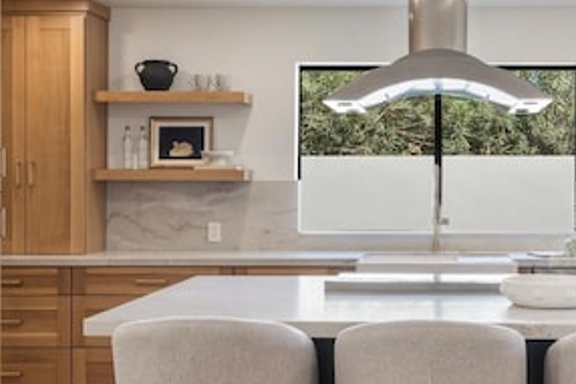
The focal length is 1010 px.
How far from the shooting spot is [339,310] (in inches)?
129

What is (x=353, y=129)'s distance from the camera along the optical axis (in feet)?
21.0

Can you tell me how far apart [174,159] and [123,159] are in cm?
31

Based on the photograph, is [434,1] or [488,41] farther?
[488,41]

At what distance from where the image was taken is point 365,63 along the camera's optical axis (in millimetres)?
6307

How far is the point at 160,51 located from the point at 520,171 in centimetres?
238

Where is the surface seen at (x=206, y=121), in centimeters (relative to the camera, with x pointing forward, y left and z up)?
(641, 50, 44)

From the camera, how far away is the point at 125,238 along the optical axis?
6.48 meters

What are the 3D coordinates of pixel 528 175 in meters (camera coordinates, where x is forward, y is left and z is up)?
(6.19, -1.51, 0.10)

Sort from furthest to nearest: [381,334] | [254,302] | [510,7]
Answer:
[510,7] > [254,302] > [381,334]

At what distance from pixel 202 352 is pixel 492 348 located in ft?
2.61

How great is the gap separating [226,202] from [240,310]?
3.11 metres

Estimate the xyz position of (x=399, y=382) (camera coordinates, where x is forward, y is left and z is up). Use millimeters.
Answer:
(2740, -305, -523)

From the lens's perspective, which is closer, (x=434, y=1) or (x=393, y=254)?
(x=434, y=1)

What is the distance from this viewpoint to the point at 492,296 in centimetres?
363

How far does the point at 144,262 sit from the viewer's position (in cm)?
579

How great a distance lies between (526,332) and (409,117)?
3.49 metres

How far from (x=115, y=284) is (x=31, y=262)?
0.49m

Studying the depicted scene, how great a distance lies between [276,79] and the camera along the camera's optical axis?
6.34 m

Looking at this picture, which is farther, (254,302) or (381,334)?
(254,302)

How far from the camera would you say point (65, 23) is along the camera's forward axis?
20.0 feet

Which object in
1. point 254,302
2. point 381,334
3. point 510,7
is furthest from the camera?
point 510,7

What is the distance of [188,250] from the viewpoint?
642cm
